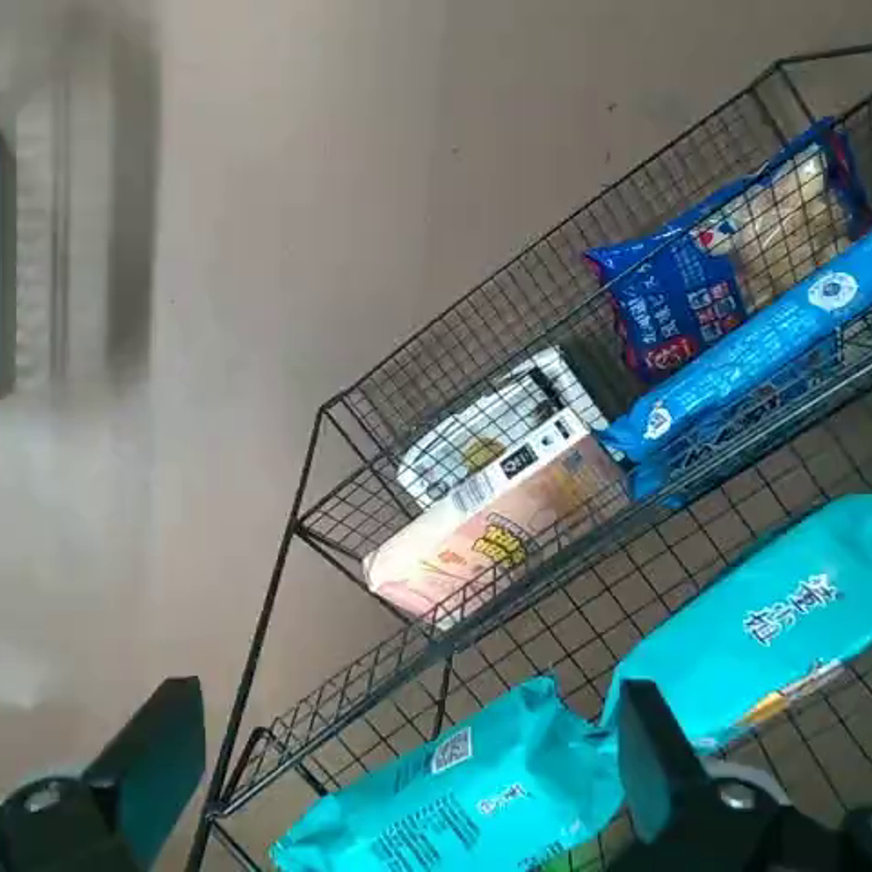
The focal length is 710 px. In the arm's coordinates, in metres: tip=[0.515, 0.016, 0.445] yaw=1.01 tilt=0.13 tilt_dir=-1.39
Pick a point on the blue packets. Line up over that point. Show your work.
Blue packets: pixel (818, 317)
Going straight down, the gripper lands at: (492, 409)
Error right in the picture ≈ 0.173 m
Error up in the picture ≈ 0.072 m
Picture right, in the arm's axes = (cos(yaw), sin(yaw)) = (cos(1.01), sin(1.01)) = (0.532, 0.847)
Picture up, in the arm's axes = (-sin(yaw), cos(yaw)) = (-0.847, 0.532)
Move = error right · picture right + error up · picture up = 0.173 · (0.532, 0.847) + 0.072 · (-0.847, 0.532) = (0.031, 0.185) m
Target = tip + move = (0.515, 0.016) + (0.031, 0.185) = (0.546, 0.201) m
Distance to move = √(0.031² + 0.185²) = 0.188 m
Lined up already (within 0.02 m)? 0.188 ≥ 0.02, so no
